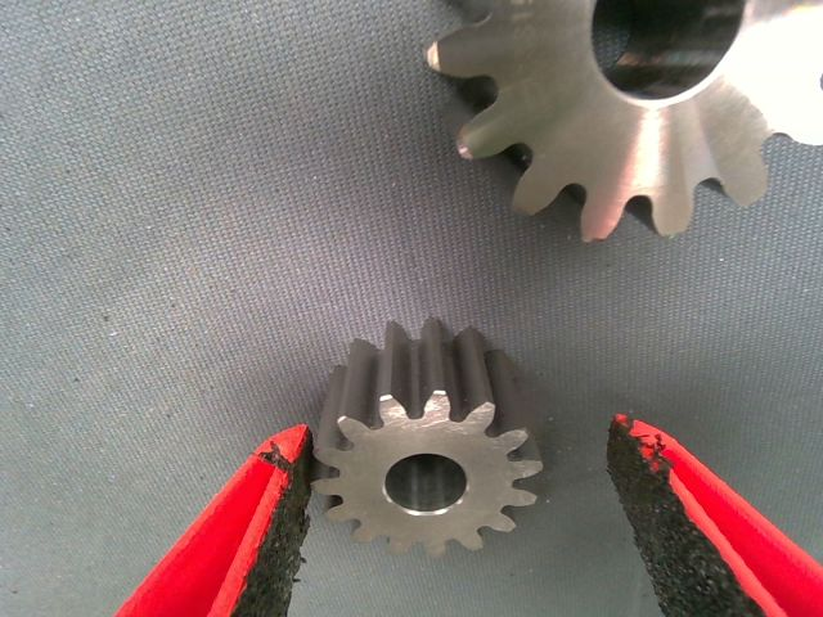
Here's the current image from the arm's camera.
By my estimate, the larger gear near (x=617, y=116) is 5.8 cm from the camera.
The estimated width of the smaller gear near (x=430, y=464) is 3.9 cm.
Seen from the camera, the smaller gear near (x=430, y=464) lies at a depth of 9.4 cm.
